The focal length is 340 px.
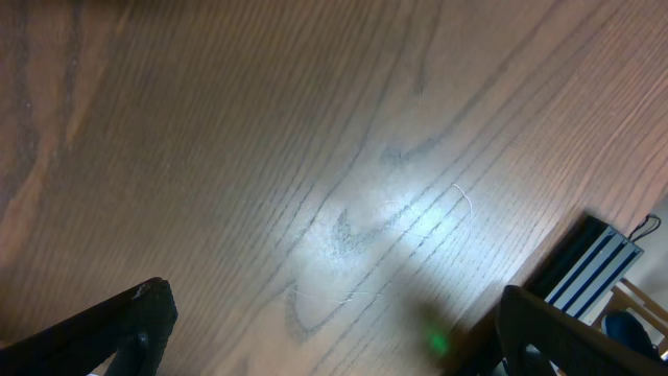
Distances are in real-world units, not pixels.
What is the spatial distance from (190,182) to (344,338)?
187 mm

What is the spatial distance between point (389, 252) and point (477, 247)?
3.14 inches

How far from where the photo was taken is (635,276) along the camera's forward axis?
34.0 cm

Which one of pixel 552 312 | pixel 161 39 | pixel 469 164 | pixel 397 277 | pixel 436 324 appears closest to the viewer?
pixel 552 312

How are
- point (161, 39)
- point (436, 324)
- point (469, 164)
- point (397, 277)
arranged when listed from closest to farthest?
point (161, 39) → point (469, 164) → point (397, 277) → point (436, 324)

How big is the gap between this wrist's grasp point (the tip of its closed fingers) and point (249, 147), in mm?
154

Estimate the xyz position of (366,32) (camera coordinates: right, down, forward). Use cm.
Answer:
(2.3, -9.8, 21.6)

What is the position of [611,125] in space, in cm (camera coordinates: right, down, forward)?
(23.0, -5.0, 27.5)

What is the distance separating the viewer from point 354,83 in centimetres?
22.5

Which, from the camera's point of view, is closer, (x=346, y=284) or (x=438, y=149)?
(x=438, y=149)

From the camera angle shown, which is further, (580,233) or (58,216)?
(580,233)

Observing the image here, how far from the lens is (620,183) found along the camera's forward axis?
29.7cm

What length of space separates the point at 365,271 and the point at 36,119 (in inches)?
9.56

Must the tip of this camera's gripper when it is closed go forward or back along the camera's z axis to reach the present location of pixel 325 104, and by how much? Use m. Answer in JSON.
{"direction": "forward", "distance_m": 0.131}

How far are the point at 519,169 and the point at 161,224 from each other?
0.275m

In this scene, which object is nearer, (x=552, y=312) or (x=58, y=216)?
(x=552, y=312)

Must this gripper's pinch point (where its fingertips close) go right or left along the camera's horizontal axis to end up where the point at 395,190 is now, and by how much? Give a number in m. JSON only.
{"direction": "right", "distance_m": 0.049}

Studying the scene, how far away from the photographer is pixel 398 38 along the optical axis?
22.0 centimetres

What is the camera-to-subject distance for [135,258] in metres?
0.237

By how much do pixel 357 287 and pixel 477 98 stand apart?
0.174 meters

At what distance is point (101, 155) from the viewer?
211 millimetres

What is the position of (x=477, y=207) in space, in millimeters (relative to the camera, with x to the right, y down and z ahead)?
(120, 17, 277)

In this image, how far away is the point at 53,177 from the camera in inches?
8.25

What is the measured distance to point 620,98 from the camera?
268 millimetres

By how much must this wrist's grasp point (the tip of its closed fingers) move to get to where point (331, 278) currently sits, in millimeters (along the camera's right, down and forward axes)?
(1, 39, 178)

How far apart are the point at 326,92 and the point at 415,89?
0.063m

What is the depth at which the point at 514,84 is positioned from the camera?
24.6cm
